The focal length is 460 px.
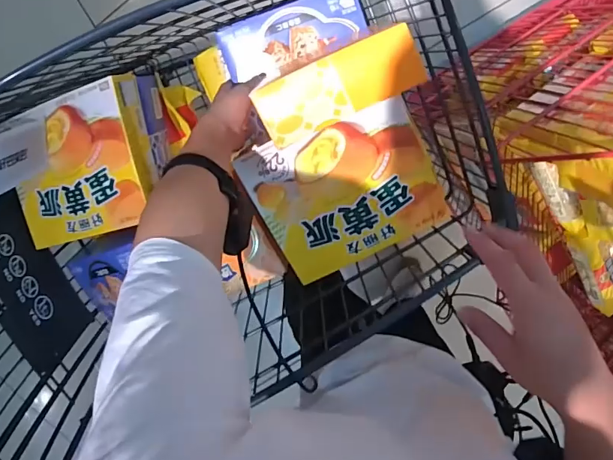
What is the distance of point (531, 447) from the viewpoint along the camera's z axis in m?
0.35

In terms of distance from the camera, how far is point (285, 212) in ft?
2.04

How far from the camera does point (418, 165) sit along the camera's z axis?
597 mm

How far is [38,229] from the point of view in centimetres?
64.6

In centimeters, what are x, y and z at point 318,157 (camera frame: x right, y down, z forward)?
(1.5, -9.3, 59.4)

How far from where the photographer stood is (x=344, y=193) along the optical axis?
616 millimetres

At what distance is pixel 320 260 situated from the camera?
651mm

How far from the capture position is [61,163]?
1.988 ft

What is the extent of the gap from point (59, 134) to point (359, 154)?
1.416 ft

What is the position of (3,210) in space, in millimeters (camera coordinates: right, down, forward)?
(-476, -21, 604)

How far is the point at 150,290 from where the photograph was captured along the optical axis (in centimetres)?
31.7

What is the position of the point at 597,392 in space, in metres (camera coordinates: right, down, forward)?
(0.216, 0.130, 0.286)

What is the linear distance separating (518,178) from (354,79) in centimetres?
63.2

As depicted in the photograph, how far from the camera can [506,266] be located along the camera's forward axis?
0.35 metres

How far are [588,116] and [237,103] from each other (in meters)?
0.47
